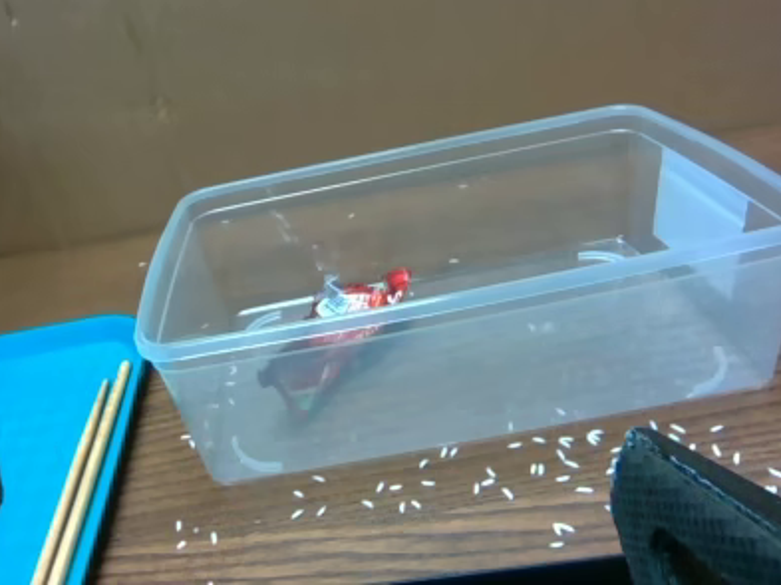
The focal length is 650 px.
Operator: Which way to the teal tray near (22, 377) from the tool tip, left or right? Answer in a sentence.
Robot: In the photo, the teal tray near (22, 377) is found to the left of the gripper.
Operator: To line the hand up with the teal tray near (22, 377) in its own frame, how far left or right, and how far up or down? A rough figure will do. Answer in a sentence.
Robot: Aligning the claw with the teal tray near (22, 377) in the tool frame takes 20 centimeters to the left and 22 centimeters down.
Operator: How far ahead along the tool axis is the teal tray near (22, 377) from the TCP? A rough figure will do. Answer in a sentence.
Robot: The forward offset of the teal tray near (22, 377) from the gripper's fingertips along the tool axis is 30 centimeters.
